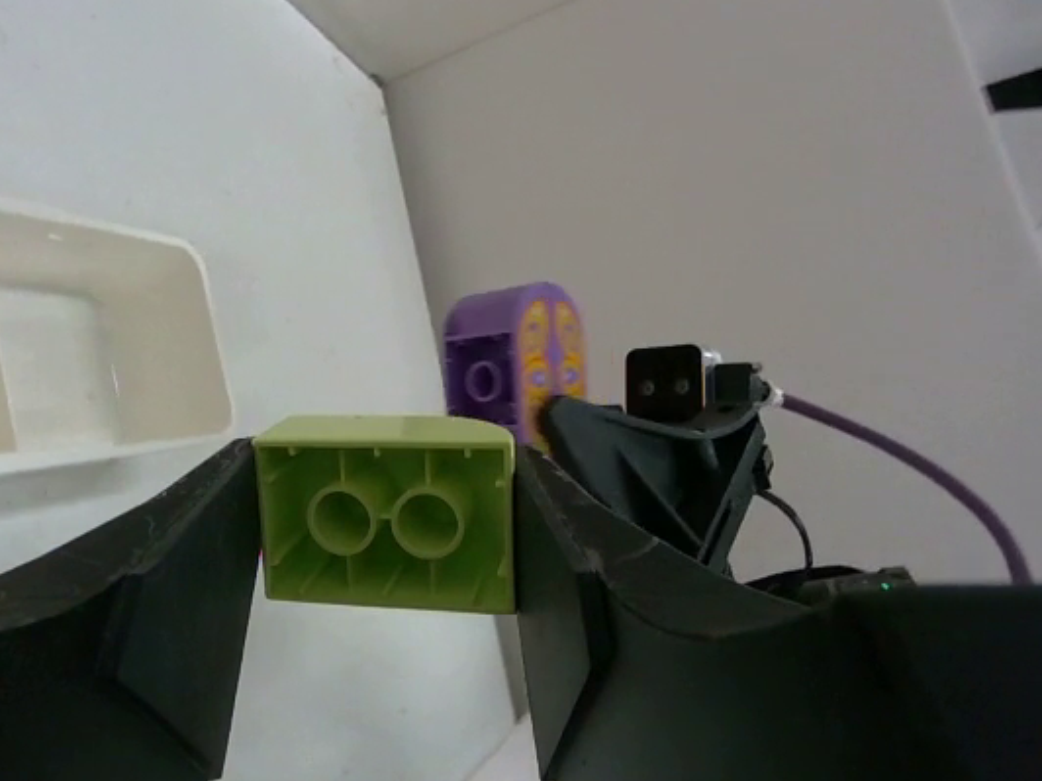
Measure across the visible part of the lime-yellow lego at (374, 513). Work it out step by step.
Actual size ≈ 4.4 cm
Opposite edges: (260, 512), (511, 515)
Size in the image = √((511 − 260)² + (515 − 512)²) = 251 px
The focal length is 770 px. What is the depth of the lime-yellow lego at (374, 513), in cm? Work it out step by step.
Distance = focal length × actual size / size in the image = 770 × 4.4 / 251 = 13.5 cm
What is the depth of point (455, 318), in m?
0.257
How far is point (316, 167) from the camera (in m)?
0.656
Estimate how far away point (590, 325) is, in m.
0.790
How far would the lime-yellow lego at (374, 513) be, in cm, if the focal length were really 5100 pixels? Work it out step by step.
Distance = focal length × actual size / size in the image = 5100 × 4.4 / 251 = 89.4 cm
